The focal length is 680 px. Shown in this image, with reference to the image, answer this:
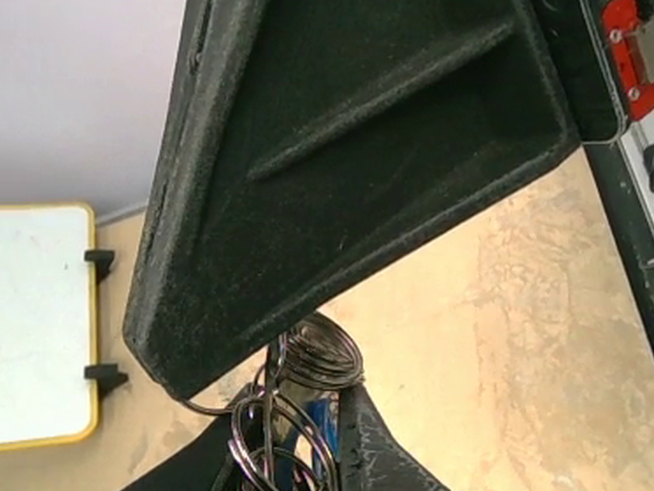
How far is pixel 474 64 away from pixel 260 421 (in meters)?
0.070

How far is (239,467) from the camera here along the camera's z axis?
98mm

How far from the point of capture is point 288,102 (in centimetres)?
10.6

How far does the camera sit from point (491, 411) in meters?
0.500

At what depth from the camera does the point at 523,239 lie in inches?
22.21

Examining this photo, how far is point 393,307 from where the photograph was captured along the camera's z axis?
0.583m

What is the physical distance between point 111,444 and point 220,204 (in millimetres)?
597

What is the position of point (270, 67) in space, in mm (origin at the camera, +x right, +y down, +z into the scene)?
(-8, -26, 103)

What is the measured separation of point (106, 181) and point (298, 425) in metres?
0.769

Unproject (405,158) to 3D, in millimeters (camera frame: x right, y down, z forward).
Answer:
(13, -14, 115)

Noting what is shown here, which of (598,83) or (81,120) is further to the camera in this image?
(81,120)

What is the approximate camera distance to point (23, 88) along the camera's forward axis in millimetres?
719

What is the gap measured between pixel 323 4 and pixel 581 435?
1.428 ft

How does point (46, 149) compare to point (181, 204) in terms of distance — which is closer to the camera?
point (181, 204)

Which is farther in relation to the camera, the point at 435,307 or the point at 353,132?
the point at 435,307

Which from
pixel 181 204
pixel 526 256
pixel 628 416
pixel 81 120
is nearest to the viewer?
pixel 181 204

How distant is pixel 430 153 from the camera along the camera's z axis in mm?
117

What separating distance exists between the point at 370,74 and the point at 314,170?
0.018 metres

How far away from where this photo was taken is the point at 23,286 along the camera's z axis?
713 mm

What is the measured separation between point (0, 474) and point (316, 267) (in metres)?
0.689

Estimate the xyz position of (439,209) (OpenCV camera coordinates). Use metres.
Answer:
(0.020, -0.006, 0.119)

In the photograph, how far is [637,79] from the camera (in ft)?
0.359

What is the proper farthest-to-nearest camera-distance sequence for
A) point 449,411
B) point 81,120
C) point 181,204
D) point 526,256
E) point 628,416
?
1. point 81,120
2. point 526,256
3. point 449,411
4. point 628,416
5. point 181,204
